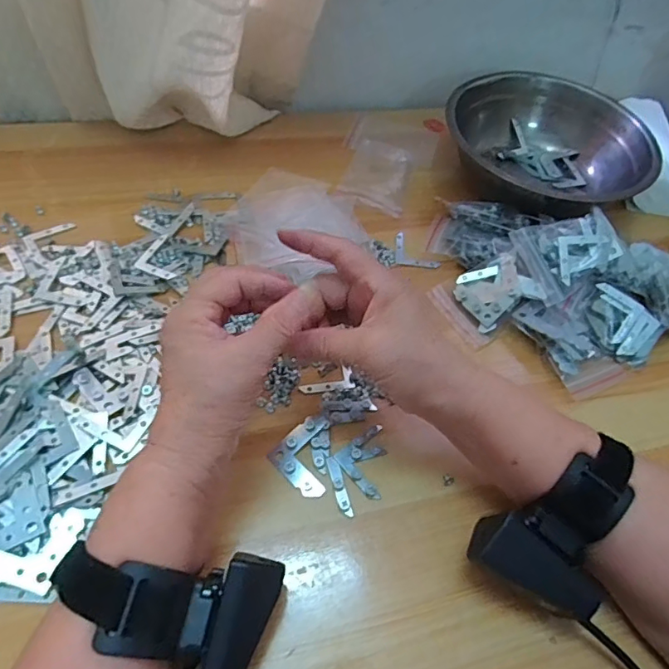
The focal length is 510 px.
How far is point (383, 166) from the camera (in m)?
0.543
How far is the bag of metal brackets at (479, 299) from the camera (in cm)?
43.8
